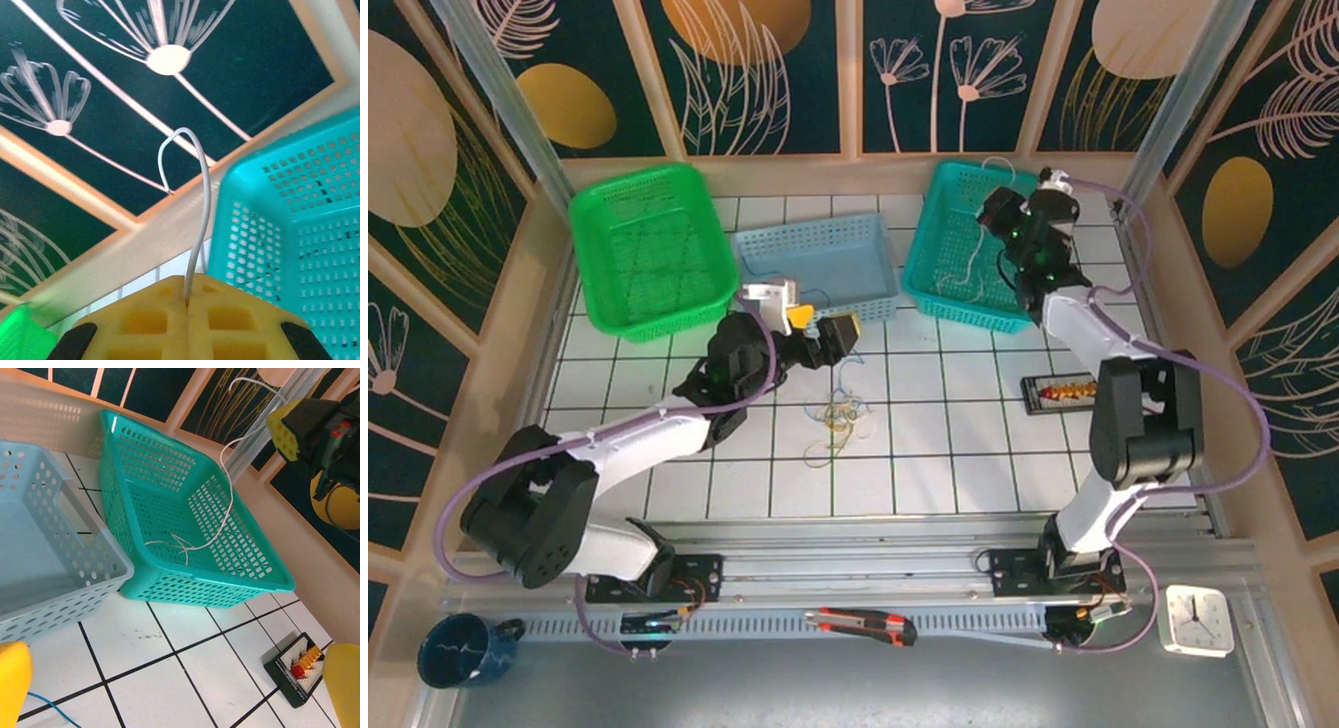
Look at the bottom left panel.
Q: I'd like the distance from the camera to the teal basket @ (188, 588). (in centimetres)
A: Its depth is about 36.2 cm.
Q: What direction, left or right, puts the gripper in line with the teal basket @ (188, 588)?
A: Right.
